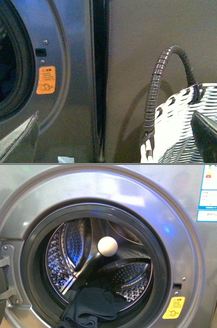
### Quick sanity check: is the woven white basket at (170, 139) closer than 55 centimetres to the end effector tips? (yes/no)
yes

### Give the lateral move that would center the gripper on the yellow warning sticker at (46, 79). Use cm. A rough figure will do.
left 10 centimetres

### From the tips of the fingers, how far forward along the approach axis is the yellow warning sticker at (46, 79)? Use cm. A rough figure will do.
22 centimetres

